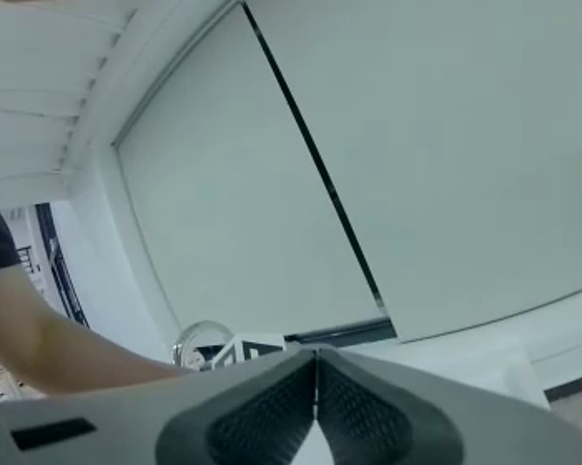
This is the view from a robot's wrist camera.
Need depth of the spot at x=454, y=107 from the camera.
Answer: About 0.828 m.
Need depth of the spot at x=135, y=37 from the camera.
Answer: About 1.316 m.
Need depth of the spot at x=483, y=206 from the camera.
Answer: About 0.849 m.
